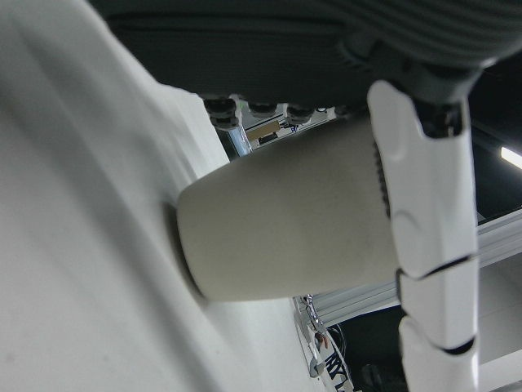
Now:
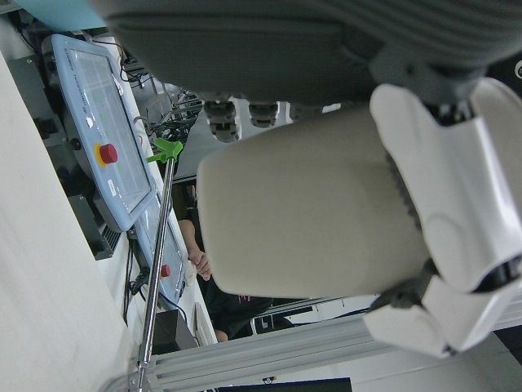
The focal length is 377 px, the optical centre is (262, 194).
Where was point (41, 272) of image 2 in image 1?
hidden
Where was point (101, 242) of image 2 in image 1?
hidden
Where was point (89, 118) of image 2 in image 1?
hidden
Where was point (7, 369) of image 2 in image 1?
[271, 304]
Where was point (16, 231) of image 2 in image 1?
hidden
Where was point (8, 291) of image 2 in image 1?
hidden
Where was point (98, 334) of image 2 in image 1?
hidden
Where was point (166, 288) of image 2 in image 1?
hidden
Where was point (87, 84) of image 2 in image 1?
hidden
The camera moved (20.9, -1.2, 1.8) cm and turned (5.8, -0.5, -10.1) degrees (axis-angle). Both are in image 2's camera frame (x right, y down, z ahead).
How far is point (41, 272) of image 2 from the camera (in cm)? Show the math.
Same point in image 1: hidden, so can't triangulate
Estimated depth ≈ 39.3 cm
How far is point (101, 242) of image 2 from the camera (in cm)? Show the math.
Same point in image 1: hidden, so can't triangulate
Estimated depth ≈ 59.2 cm
